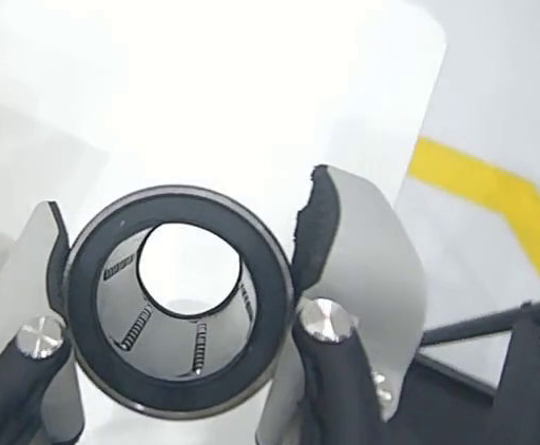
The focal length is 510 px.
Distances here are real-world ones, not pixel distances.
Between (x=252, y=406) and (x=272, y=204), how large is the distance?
11.8cm

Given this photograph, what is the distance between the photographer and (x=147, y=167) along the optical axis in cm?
30.5

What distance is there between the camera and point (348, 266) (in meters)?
0.09

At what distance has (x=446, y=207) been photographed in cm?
106.8

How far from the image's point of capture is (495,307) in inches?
40.62

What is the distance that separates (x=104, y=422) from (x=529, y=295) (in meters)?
0.98

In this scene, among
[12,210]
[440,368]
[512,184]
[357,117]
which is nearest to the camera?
[12,210]

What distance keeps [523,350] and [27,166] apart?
505 mm

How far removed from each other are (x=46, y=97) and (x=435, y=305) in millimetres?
865

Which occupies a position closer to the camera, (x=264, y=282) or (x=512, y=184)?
(x=264, y=282)

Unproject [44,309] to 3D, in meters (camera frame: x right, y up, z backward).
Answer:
(-0.042, -0.016, -0.088)

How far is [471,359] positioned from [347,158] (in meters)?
0.79

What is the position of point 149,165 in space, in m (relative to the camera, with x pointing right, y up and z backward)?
(-0.076, 0.036, -0.306)

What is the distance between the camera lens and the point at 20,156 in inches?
11.43

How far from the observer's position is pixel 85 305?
102mm

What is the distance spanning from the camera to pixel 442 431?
2.930 feet

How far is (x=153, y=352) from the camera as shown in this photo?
4.22 inches

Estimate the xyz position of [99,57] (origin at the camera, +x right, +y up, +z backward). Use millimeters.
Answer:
(-114, 111, -318)

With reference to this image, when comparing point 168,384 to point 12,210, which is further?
point 12,210

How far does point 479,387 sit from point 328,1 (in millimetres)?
771

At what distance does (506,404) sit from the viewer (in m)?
0.53

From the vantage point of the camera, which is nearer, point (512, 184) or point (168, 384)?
point (168, 384)

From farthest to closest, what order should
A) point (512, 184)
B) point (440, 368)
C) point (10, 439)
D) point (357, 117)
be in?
point (512, 184) > point (440, 368) > point (357, 117) > point (10, 439)
